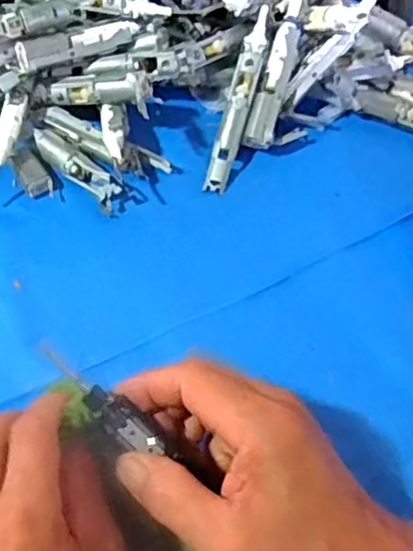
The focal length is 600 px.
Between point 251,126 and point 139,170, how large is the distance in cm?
8.4

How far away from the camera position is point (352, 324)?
1.271 ft

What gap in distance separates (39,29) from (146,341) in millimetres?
229

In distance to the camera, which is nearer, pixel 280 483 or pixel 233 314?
pixel 280 483

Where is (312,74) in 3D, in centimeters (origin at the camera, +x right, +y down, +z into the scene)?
(7.2, -14.0, 44.7)

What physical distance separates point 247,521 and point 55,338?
17.0 centimetres

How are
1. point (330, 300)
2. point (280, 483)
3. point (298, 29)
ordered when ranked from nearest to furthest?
point (280, 483) → point (330, 300) → point (298, 29)

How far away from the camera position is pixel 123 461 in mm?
278

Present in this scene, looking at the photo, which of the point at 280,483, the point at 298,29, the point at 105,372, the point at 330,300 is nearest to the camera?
the point at 280,483

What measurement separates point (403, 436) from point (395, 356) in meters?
0.047

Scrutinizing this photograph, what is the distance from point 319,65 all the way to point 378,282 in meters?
0.159

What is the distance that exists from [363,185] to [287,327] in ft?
0.412

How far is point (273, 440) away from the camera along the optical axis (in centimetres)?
25.8

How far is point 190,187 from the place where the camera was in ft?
1.413

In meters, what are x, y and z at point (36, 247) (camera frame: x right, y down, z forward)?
(-0.115, -0.019, 0.395)

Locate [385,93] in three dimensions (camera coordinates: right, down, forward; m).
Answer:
(0.127, -0.132, 0.472)

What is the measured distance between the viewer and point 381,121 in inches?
18.51

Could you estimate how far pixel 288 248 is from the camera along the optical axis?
412 millimetres

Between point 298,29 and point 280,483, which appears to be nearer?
point 280,483

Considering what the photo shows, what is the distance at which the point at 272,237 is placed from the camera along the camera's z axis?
415mm

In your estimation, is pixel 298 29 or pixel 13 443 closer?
pixel 13 443

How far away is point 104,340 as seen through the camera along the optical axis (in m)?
0.367

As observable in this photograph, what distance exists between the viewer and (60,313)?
14.70 inches
